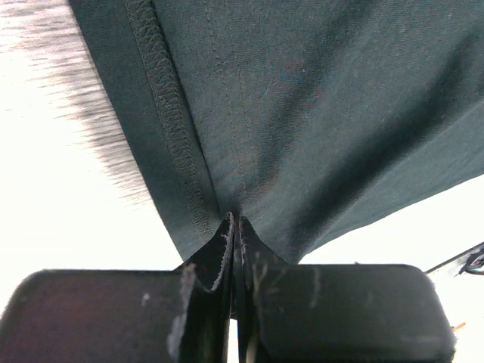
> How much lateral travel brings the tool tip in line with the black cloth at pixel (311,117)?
34 millimeters to the right, approximately.
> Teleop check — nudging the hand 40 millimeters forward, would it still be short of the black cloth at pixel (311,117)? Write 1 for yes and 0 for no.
0
